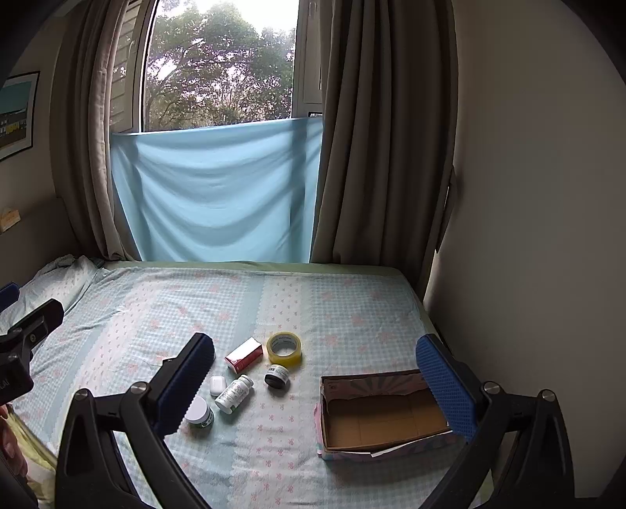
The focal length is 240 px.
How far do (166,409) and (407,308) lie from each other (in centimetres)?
85.5

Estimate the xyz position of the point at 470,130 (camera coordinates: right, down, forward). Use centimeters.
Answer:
(60.3, -52.5, 66.2)

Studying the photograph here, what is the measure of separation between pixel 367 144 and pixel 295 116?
1.282 ft

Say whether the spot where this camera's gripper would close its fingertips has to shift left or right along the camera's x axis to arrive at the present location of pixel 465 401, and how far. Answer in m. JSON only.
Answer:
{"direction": "right", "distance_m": 0.055}

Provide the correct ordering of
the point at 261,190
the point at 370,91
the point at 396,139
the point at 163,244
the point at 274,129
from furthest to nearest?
1. the point at 163,244
2. the point at 261,190
3. the point at 274,129
4. the point at 396,139
5. the point at 370,91

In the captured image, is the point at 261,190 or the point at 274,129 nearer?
the point at 274,129

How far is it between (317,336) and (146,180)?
1.201 meters

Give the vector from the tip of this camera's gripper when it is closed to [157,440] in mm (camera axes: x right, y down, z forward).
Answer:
(-46, 13, -85)

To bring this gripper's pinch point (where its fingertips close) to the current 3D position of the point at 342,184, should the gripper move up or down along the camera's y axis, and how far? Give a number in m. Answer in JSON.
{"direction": "up", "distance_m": 0.369}

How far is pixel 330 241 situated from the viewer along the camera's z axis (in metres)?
1.062

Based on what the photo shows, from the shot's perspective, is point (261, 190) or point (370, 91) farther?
point (261, 190)

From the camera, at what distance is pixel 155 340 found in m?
0.633

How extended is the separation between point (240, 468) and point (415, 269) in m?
1.030

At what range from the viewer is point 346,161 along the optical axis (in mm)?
861

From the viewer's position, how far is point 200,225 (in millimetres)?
1186

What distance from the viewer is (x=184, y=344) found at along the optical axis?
641mm

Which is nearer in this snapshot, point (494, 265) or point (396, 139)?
point (494, 265)

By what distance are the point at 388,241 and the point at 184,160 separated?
109.3 cm

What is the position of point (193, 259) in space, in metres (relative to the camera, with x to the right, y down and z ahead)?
(-0.705, -0.052, 1.280)

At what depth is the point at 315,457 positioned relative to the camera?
39.9 centimetres

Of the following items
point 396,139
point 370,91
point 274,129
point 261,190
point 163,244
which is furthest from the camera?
point 163,244

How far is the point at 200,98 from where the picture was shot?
0.876 meters

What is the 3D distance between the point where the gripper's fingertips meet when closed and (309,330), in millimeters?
622

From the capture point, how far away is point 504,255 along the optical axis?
0.579 metres

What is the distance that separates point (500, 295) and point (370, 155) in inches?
27.66

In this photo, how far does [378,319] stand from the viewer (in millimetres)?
774

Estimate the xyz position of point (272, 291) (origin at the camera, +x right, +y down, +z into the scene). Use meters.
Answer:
(-0.154, 0.088, 0.885)
